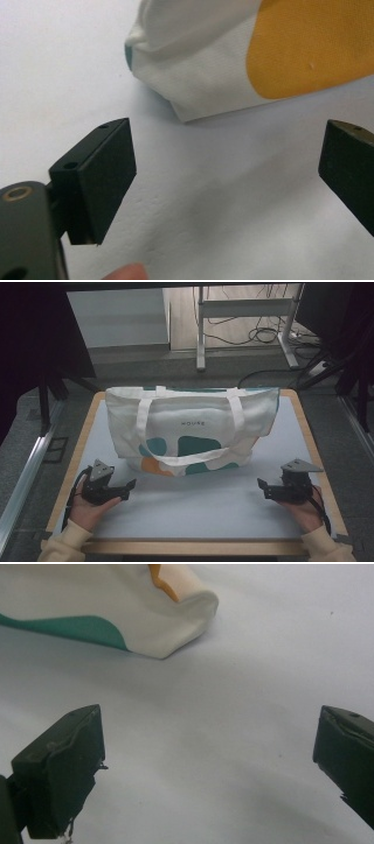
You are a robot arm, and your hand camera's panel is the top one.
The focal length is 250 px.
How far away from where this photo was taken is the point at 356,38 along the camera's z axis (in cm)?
11.8

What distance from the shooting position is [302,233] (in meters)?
0.128

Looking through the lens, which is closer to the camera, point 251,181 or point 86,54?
point 251,181

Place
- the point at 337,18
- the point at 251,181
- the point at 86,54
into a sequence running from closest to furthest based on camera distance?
the point at 337,18 → the point at 251,181 → the point at 86,54

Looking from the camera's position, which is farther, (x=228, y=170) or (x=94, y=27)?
(x=94, y=27)

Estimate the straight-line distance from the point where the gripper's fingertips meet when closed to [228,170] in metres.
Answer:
0.050

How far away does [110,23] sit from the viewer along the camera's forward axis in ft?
0.765

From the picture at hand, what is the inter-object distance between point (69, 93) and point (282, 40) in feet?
0.483

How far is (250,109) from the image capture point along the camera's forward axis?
173 millimetres

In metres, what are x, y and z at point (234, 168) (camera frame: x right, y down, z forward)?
(0.029, 0.017, 0.150)

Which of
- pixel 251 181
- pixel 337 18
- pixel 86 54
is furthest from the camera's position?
pixel 86 54

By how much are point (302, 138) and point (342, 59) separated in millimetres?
54

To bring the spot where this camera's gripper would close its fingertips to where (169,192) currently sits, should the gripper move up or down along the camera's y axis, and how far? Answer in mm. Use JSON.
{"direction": "down", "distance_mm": 34}

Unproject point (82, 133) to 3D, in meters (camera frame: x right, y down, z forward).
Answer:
(-0.066, -0.004, 0.169)

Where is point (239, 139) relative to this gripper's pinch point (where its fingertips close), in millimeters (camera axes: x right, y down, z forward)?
(19, 4, 54)

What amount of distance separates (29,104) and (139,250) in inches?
5.07

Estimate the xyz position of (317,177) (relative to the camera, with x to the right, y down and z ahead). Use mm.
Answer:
(77, 23, 144)

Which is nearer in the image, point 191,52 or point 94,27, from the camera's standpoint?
point 191,52

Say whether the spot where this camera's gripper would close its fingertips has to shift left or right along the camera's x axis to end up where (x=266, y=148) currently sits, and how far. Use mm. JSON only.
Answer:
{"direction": "right", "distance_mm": 36}

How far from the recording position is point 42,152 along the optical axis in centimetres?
16.3

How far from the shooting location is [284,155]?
15.3cm

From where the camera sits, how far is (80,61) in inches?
8.15

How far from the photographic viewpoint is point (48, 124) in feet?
0.573

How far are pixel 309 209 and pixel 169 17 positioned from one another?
0.123 metres

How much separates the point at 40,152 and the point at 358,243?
0.619 ft

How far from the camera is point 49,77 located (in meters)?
0.199

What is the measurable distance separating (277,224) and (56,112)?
0.518 ft
